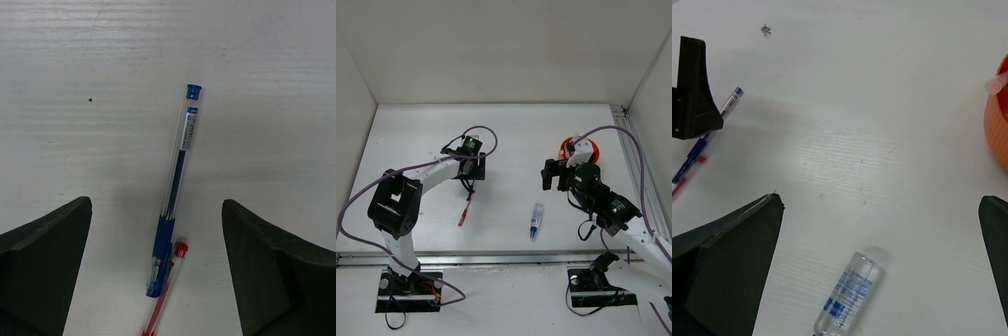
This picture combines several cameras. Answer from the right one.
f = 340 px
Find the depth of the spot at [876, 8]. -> 0.467m
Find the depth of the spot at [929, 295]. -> 0.333m
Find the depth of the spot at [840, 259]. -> 0.366m
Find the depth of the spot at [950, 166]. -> 0.371m
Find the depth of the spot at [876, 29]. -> 0.455m
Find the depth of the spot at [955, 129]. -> 0.384m
